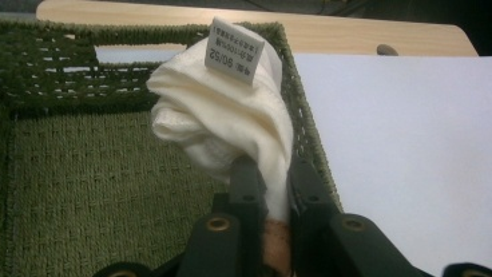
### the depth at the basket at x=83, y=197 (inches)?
I'd estimate 10.9 inches.

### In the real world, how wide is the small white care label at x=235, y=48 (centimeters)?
Close to 1.8 centimeters.

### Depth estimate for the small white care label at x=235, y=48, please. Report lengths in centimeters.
Approximately 9.7 centimeters.

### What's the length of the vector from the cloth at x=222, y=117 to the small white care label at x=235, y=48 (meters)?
Roughly 0.023 meters.

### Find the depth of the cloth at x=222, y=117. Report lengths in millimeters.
Somewhere near 99 millimeters.

